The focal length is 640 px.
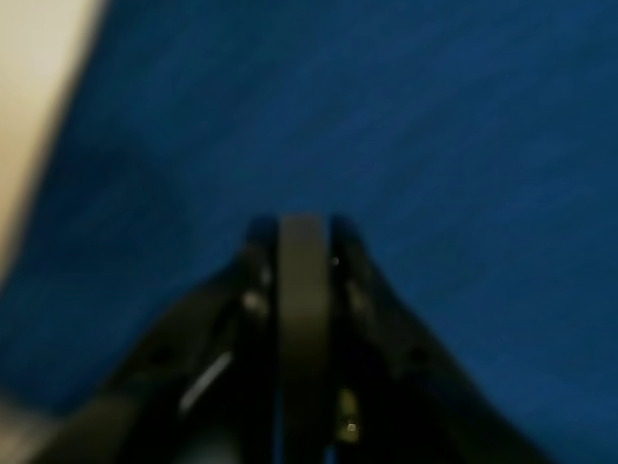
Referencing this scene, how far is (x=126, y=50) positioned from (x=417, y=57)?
7.4 cm

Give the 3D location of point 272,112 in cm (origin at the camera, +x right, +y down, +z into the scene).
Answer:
(-0.9, -2.9, 16.3)

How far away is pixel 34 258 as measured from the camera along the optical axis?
5.70 inches

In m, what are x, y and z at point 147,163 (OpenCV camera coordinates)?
(-0.038, -0.016, 0.154)

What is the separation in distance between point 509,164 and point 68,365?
119 mm

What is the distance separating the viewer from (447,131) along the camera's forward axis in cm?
16.9

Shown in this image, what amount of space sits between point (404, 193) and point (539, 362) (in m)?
0.054

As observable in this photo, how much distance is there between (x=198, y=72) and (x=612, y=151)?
0.361ft

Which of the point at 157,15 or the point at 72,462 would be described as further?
the point at 157,15

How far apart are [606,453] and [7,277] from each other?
0.150 metres

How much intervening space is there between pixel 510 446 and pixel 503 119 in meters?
0.121

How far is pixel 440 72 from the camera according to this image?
173mm

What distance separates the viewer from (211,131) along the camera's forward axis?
15.9cm

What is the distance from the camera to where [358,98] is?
0.168 m

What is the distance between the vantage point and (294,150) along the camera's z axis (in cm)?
16.2

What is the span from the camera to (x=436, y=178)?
0.166m

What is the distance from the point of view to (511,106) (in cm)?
17.3

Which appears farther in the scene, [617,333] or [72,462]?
[617,333]

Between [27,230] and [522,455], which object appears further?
[27,230]

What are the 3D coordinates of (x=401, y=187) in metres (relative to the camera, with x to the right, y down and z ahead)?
(0.023, -0.011, 0.164)

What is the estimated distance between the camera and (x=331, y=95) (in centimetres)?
16.7
